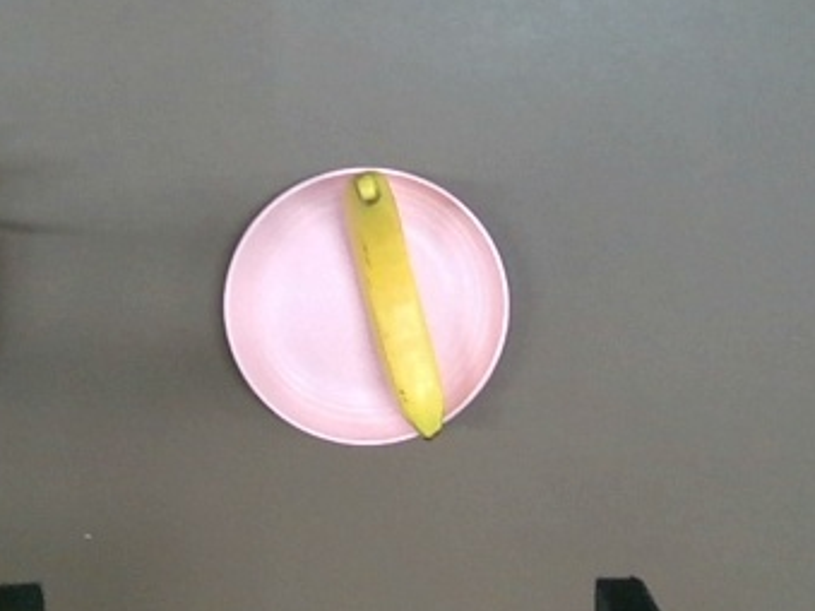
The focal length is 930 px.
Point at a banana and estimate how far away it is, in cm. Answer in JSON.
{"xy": [373, 224], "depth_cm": 62.6}
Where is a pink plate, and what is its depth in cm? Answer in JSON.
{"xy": [294, 313], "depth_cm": 66.2}
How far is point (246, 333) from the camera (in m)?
0.655
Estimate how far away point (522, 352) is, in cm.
67.8
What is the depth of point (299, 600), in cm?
70.9
